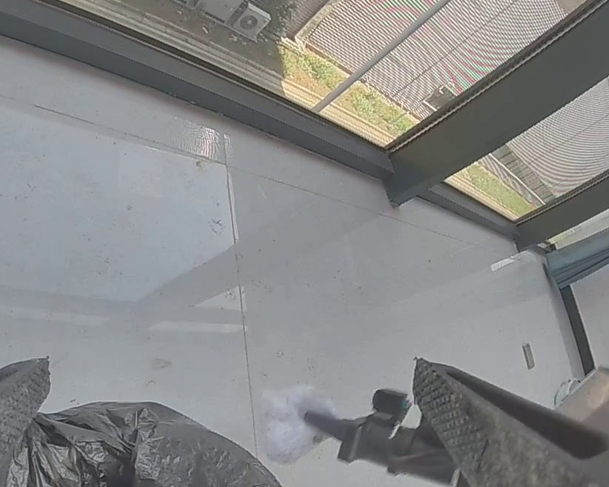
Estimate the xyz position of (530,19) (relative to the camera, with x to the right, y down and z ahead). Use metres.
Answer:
(0.606, -0.537, 0.840)

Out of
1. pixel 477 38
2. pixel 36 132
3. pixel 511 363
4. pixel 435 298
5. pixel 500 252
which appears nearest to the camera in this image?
pixel 36 132

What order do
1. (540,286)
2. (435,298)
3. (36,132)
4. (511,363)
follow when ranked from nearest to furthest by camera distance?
(36,132)
(435,298)
(511,363)
(540,286)

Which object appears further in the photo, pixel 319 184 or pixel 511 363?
pixel 511 363

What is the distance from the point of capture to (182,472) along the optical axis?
0.250m

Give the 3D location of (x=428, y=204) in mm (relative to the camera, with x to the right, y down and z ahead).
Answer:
(473, -137, 1468)

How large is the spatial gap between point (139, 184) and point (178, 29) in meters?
0.320

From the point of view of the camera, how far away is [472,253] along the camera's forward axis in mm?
1643

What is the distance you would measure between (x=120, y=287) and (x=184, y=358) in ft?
0.467

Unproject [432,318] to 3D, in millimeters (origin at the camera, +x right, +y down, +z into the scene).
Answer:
(383, 225, 1158)

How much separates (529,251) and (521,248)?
36.5cm

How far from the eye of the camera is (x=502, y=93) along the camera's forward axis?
998 millimetres

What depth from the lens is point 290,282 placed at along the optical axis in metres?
0.770

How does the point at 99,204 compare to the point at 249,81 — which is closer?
the point at 99,204

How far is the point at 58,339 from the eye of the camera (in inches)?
16.45

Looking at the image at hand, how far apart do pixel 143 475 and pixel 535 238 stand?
248.9cm

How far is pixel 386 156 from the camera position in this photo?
1.221 m

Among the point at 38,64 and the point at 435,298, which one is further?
the point at 435,298

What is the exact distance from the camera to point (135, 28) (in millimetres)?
591

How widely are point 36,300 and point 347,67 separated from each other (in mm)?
790

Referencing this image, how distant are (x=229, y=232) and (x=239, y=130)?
255mm

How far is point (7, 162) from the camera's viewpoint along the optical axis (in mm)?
421

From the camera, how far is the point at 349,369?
32.04 inches
